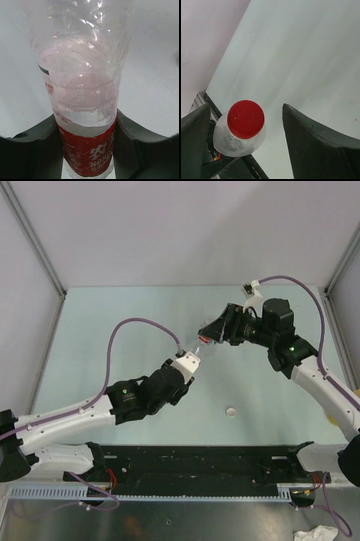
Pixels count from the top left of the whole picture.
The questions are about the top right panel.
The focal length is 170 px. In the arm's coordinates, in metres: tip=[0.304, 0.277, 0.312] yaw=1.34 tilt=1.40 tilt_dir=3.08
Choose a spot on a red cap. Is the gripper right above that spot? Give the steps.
Red cap: at (245, 119)
Spot straight below the gripper: (248, 107)
Gap right in the picture ≈ -0.004 m
Gap up in the picture ≈ -0.009 m
Picture right, in the arm's axes = (cos(yaw), sin(yaw)) = (cos(1.34), sin(1.34)) = (0.229, 0.973)
Picture up, in the arm's axes = (-sin(yaw), cos(yaw)) = (-0.973, 0.229)
Move = gap right · picture right + gap up · picture up = -0.004 · (0.229, 0.973) + (-0.009) · (-0.973, 0.229) = (0.008, -0.006) m
Goal = tip + move = (0.304, 0.277) + (0.008, -0.006) = (0.312, 0.271) m
Distance to move = √(0.008² + (-0.006)²) = 0.010 m
Lined up (within 0.02 m)? 0.010 < 0.02, so yes
